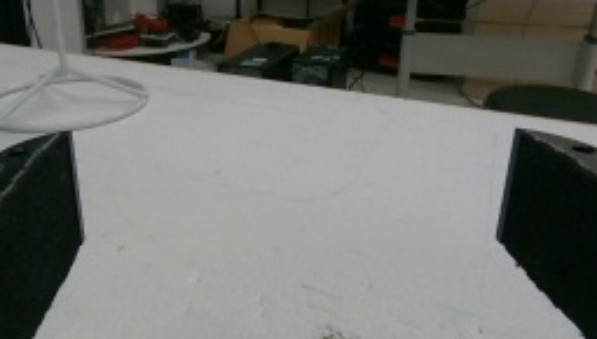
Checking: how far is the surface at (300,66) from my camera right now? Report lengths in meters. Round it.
1.7m
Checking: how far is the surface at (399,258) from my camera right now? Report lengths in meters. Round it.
0.2m
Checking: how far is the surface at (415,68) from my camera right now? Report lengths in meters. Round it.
1.9m
